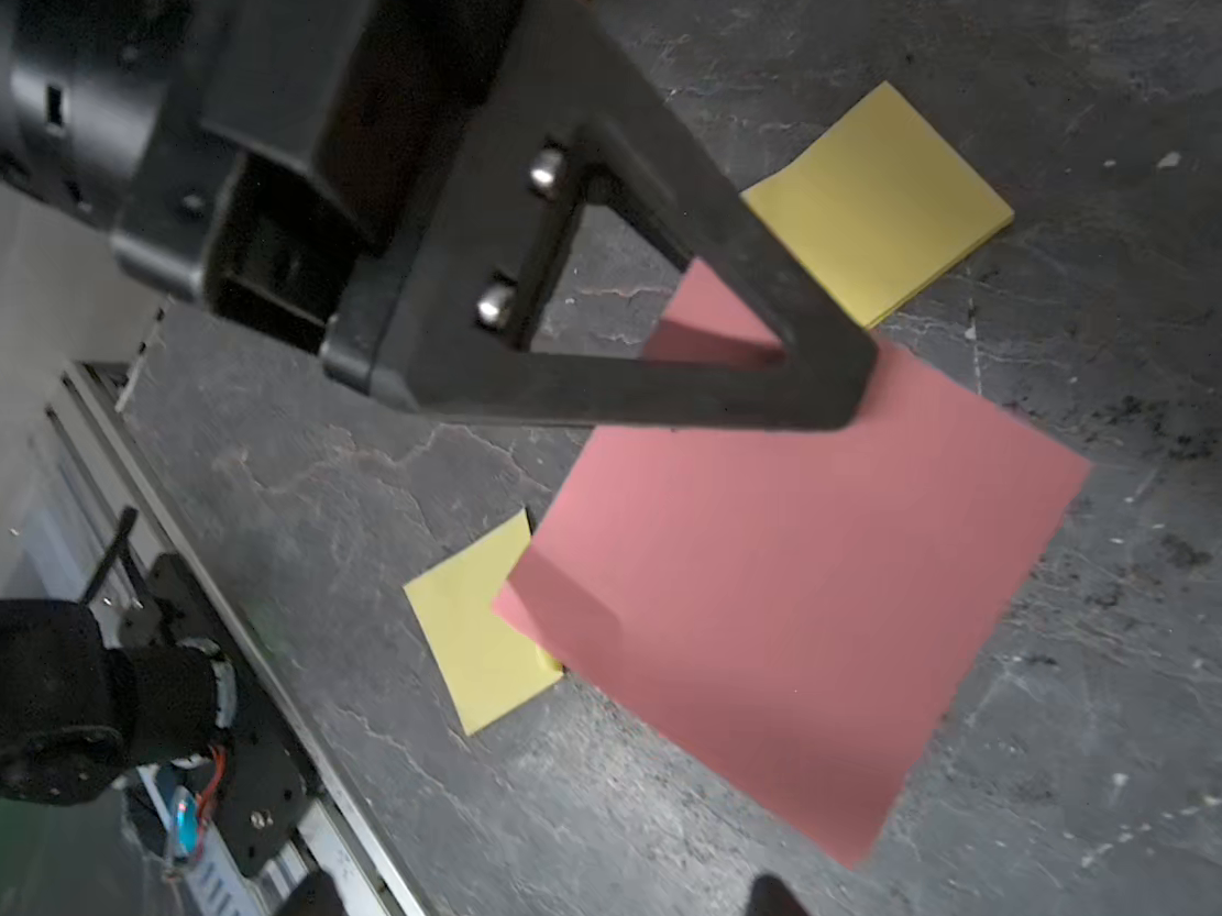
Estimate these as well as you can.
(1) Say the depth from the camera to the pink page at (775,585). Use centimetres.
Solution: That's 13.2 centimetres.
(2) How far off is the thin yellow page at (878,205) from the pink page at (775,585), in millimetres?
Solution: Looks like 227 millimetres.
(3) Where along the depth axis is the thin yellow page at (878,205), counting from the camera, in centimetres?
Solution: Approximately 29.9 centimetres.
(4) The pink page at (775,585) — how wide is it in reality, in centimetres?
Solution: Approximately 7.5 centimetres.
